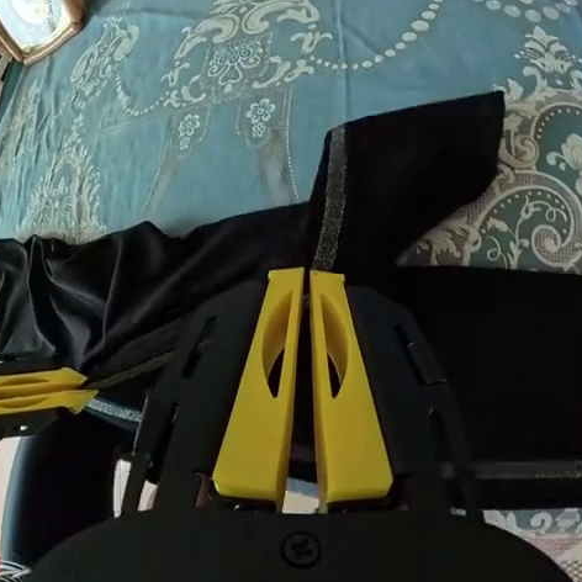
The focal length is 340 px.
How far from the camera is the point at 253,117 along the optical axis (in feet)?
1.154

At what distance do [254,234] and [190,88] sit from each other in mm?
255

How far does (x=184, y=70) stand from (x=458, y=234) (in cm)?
42.0

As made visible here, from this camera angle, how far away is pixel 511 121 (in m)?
0.238

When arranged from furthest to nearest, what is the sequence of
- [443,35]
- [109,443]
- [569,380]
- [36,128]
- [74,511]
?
[36,128] > [109,443] > [74,511] > [443,35] > [569,380]

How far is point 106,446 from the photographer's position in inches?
17.65

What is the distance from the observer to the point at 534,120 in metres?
0.229

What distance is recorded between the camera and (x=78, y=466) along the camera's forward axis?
0.401m

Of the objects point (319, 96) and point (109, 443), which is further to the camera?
point (109, 443)

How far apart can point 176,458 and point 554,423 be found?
25.9cm

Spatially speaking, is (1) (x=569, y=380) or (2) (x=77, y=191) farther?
(2) (x=77, y=191)

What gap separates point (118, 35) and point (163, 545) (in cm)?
78.2

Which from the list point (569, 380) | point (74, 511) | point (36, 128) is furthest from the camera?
point (36, 128)

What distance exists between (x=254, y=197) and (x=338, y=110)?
0.120m

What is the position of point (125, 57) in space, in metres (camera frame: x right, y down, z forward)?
(-0.297, -0.408, 0.490)

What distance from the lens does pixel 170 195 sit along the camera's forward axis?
0.387 meters

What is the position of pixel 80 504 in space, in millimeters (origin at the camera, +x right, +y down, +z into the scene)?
(-294, 295, 376)

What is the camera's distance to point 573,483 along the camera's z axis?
179mm

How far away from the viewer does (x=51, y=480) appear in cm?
36.7

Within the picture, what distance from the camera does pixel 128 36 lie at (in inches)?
19.69

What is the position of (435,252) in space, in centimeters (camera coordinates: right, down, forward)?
(11.3, -3.0, 25.5)

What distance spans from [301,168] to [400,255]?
130mm

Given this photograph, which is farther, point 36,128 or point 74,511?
point 36,128
